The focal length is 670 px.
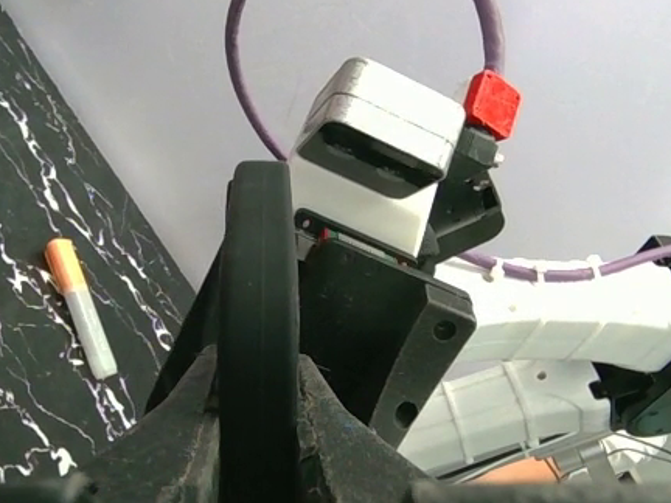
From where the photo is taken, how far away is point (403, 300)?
24.2cm

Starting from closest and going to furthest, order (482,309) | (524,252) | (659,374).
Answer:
1. (482,309)
2. (659,374)
3. (524,252)

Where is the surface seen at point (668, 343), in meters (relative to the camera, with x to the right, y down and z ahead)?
(0.209, 0.059, 0.442)

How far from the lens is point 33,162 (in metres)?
0.568

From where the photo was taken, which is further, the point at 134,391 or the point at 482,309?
the point at 134,391

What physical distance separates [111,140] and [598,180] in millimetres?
520

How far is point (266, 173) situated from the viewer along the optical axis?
0.399 feet

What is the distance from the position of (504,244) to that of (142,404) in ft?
1.410

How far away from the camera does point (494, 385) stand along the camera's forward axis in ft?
1.696

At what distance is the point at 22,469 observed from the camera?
398mm

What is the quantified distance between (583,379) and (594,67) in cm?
34.1

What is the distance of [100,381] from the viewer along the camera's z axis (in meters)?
0.516

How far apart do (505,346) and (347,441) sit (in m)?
0.341

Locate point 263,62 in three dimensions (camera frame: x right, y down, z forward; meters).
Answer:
(-0.076, -0.195, 0.699)

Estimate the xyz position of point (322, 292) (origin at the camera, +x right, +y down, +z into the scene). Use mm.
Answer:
(-5, 15, 238)

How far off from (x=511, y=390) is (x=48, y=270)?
371 millimetres

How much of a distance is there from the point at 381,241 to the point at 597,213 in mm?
571

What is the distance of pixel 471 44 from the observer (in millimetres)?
690

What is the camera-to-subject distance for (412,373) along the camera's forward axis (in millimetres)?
236

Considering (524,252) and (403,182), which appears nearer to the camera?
(403,182)

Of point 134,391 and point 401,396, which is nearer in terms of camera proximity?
point 401,396

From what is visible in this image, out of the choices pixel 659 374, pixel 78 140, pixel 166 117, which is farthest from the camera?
pixel 166 117

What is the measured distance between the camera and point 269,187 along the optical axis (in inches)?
4.68
